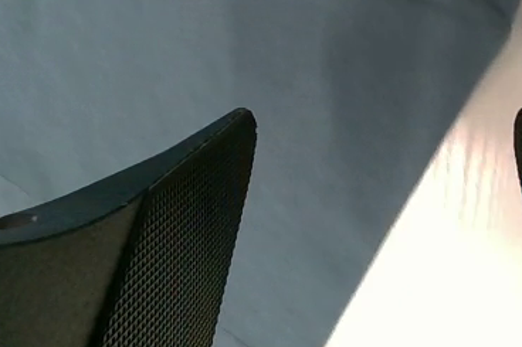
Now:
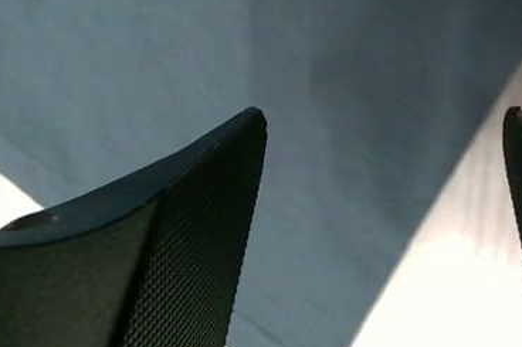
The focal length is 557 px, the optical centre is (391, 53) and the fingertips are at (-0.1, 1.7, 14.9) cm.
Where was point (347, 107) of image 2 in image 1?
[326, 126]
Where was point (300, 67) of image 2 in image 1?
[284, 92]
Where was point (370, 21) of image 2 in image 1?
[349, 51]
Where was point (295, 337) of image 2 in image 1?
[271, 345]
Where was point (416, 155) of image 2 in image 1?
[386, 168]
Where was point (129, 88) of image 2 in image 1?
[115, 113]
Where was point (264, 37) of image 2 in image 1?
[252, 66]
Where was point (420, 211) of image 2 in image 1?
[390, 220]
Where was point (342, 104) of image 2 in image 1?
[322, 123]
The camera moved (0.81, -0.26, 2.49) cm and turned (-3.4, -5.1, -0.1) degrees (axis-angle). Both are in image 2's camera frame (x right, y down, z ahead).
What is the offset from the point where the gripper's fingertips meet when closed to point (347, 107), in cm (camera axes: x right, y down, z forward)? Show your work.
In image 1: (326, 126)
Lens distortion: small
Corrected for the turn = (326, 126) rotated by (3.4, 5.1, 0.1) degrees = (376, 92)
Disparity in x = 376 − 347 = 29 px
Pixels from centre = 376 − 391 = -15 px
Depth = (focal length × move right − pixels from centre × move ahead) ÷ disparity = (557 × 0.81 − (-15) × 2.49) ÷ 29 = (451.17 − (-37.35)) ÷ 29 = 488.52 ÷ 29 = 16.8 cm
Right of the camera = (x − centre x) × depth ÷ focal length = (347 − 391) × 16.8 ÷ 557 = -1.3 cm
Down from the camera = (y − centre y) × depth ÷ focal length = (107 − 53) × 16.8 ÷ 557 = 1.6 cm
From the fingertips = (right, down, depth) − fingertips = (-1.3, 1.6, 16.8) − (-0.1, 1.7, 14.9) = (-1.2, -0.1, 1.9) cm
Between the fingers? maybe
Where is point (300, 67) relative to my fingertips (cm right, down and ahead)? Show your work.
In image 1: (284, 92)
Lens distortion: small
Corrected for the turn = (284, 92) rotated by (3.4, 5.1, 0.1) degrees = (335, 58)
Disparity in x = 335 − 300 = 35 px
Pixels from centre = 335 − 391 = -56 px
Depth = (focal length × move right − pixels from centre × move ahead) ÷ disparity = (557 × 0.81 − (-56) × 2.49) ÷ 35 = (451.17 − (-139.44)) ÷ 35 = 590.61 ÷ 35 = 16.9 cm
Right of the camera = (x − centre x) × depth ÷ focal length = (300 − 391) × 16.9 ÷ 557 = -2.8 cm
Down from the camera = (y − centre y) × depth ÷ focal length = (67 − 53) × 16.9 ÷ 557 = 0.4 cm
From the fingertips = (right, down, depth) − fingertips = (-2.8, 0.4, 16.9) − (-0.1, 1.7, 14.9) = (-2.7, -1.3, 2.0) cm
Between the fingers? no
